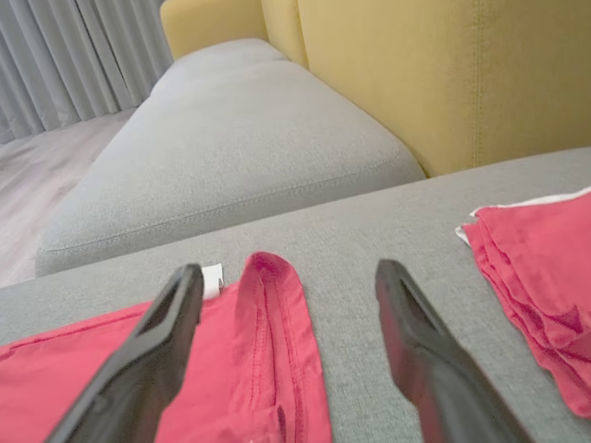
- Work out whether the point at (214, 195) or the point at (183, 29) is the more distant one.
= point at (183, 29)
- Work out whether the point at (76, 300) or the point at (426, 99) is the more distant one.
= point at (426, 99)
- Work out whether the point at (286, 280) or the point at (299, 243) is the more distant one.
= point at (299, 243)
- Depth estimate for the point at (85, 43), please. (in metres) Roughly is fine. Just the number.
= 3.28
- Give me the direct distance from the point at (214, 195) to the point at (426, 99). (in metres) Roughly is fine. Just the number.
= 0.31
